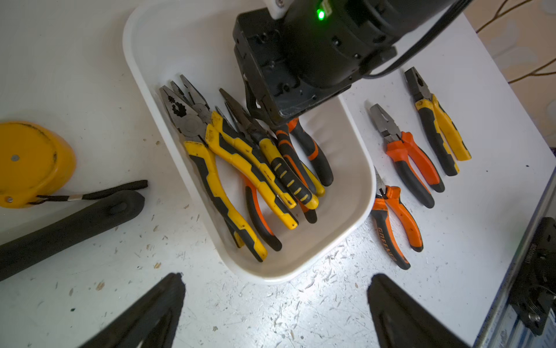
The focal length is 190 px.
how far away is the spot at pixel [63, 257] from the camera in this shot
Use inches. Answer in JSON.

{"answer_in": 6.5}

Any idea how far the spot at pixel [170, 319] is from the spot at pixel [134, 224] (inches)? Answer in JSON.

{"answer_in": 5.3}

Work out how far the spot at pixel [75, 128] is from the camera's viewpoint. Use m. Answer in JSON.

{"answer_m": 0.183}

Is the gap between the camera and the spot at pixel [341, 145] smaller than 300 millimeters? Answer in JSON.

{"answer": true}

